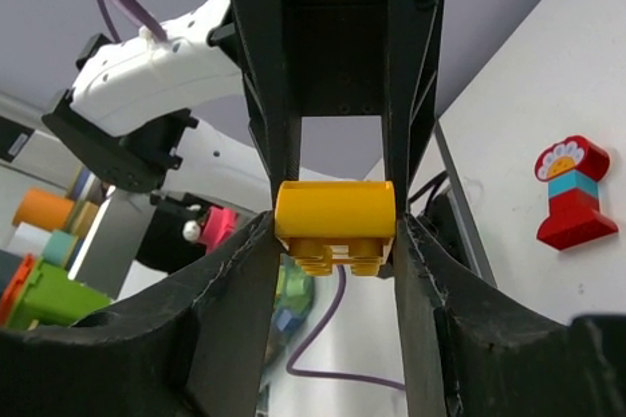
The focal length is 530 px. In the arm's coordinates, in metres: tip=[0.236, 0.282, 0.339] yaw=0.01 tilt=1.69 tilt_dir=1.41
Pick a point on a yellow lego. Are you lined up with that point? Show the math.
Yellow lego: at (331, 223)
Spot straight below the gripper: right of the picture
Offset right in the picture ≈ 0.005 m (as if seen from straight overhead; perspective puts the point's pixel left of the landing spot)
Offset up in the picture ≈ -0.008 m
Picture right, in the arm's axes = (cos(yaw), sin(yaw)) = (cos(0.01), sin(0.01)) = (1.000, 0.010)
Picture up, in the arm's axes = (-sin(yaw), cos(yaw)) = (-0.010, 1.000)
Move = offset right · picture right + offset up · picture up = 0.005 · (1.000, 0.010) + (-0.008) · (-0.010, 1.000) = (0.005, -0.008) m
Target = tip + move = (0.236, 0.282) + (0.005, -0.008) = (0.241, 0.274) m
Distance to move = √(0.005² + (-0.008)²) = 0.009 m
Lined up (within 0.02 m)? 0.009 < 0.02, so yes
